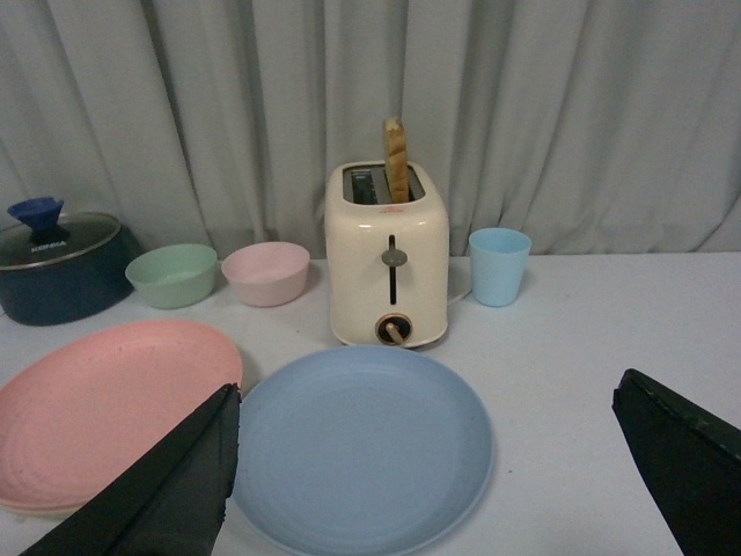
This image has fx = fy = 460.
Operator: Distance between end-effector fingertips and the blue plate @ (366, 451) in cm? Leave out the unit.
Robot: 32.7
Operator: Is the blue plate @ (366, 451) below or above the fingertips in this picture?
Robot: below
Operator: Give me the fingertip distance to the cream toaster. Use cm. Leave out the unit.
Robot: 35.5
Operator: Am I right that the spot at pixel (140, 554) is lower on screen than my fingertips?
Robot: yes
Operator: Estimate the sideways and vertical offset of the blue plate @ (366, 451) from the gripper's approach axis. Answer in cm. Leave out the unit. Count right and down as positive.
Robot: (-1.3, 25.9)
